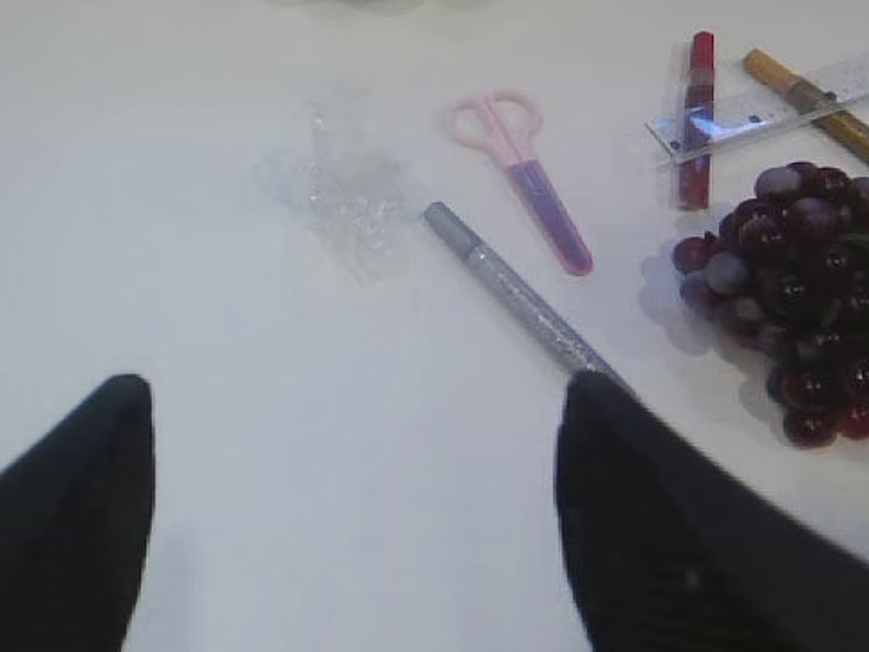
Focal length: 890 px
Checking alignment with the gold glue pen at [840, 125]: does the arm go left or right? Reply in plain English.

The side of the gripper that the gold glue pen at [840, 125] is on is the right.

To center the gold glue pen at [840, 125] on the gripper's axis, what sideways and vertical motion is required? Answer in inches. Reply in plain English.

The alignment correction needed for the gold glue pen at [840, 125] in the gripper's frame is 10.3 inches right and 2.4 inches down.

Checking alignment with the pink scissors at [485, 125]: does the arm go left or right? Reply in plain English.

The side of the gripper that the pink scissors at [485, 125] is on is the right.

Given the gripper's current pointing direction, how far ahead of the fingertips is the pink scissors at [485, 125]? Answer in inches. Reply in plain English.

Counting only the direction the gripper points, the pink scissors at [485, 125] is ahead of the jaw tips by 14.3 inches.

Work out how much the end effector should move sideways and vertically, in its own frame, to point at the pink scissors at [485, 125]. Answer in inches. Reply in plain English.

Aligning the claw with the pink scissors at [485, 125] in the gripper frame takes 2.9 inches right and 2.5 inches down.

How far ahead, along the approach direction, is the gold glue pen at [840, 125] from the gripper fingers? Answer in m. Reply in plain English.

To be level with the gold glue pen at [840, 125], the gripper must still advance 0.357 meters.

